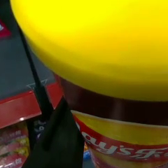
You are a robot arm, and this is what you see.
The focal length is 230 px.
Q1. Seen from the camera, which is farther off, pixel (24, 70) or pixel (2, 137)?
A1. Pixel (2, 137)

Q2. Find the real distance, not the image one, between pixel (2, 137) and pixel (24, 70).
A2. ~45 cm

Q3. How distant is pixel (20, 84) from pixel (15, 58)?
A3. ~7 cm

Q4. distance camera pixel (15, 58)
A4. ~40 cm

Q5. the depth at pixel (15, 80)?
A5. ~36 cm

